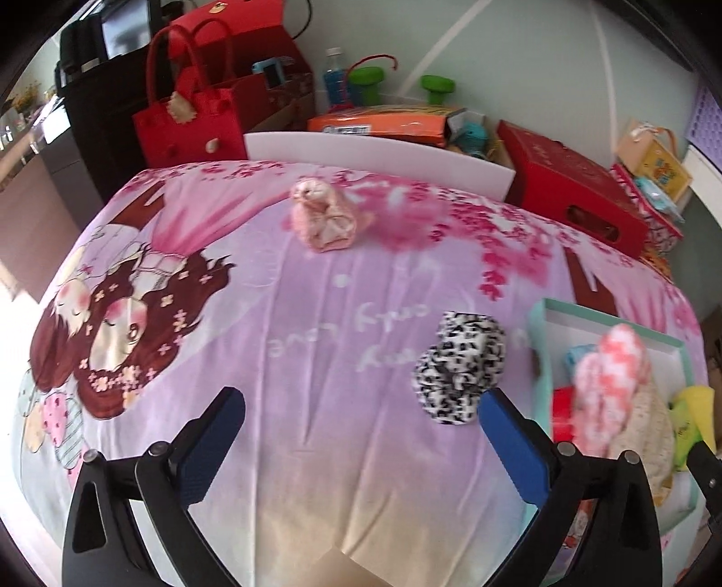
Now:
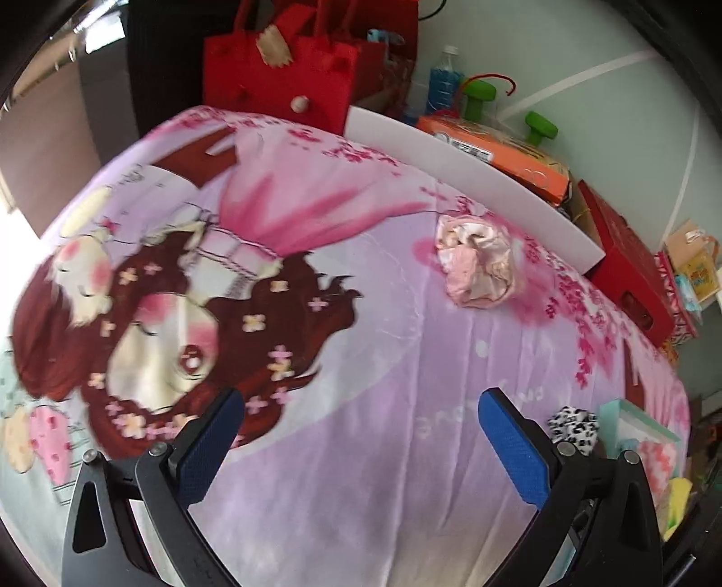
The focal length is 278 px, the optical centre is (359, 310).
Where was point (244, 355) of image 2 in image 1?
[160, 321]
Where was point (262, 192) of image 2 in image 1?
[179, 219]
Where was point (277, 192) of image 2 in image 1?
[188, 216]
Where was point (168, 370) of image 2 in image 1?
[121, 343]
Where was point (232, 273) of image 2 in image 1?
[158, 275]
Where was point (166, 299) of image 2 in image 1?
[121, 302]
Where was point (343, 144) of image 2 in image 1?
[242, 165]
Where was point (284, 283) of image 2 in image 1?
[187, 272]
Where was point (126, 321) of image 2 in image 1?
[98, 322]
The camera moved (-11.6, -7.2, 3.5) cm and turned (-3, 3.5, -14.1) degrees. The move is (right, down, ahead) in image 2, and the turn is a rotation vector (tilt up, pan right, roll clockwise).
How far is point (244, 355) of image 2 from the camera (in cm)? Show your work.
Match in image 1: (160, 321)
Lens distortion: too large to triangulate
Depth ≈ 15.4 cm
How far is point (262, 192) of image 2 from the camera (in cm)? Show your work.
Match in image 1: (179, 219)
Lens distortion: too large to triangulate
Depth ≈ 21.9 cm
